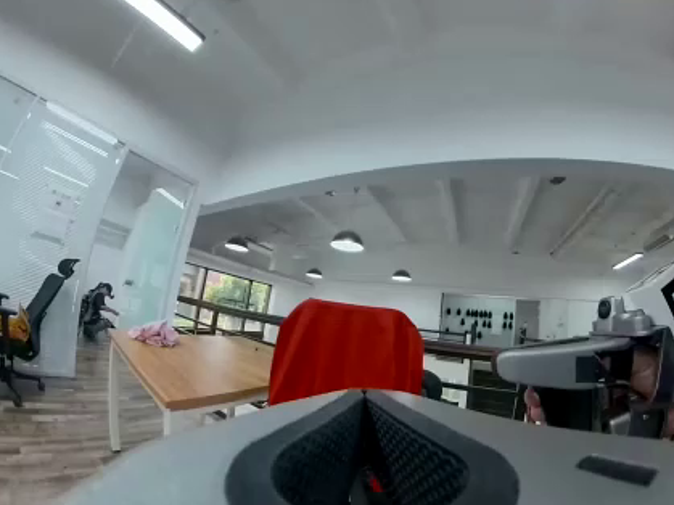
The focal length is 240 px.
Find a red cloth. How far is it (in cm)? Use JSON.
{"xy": [333, 346], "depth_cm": 58.7}
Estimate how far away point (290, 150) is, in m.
2.323
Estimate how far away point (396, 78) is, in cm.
200.2
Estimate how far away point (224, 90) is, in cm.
253.9
